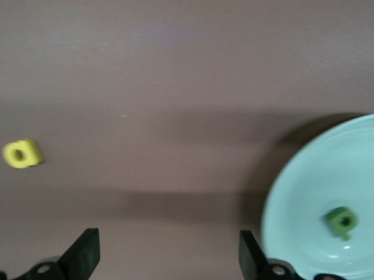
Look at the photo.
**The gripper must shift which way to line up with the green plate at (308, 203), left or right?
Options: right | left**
right

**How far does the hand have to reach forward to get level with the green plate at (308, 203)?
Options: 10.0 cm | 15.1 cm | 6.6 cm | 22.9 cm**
6.6 cm

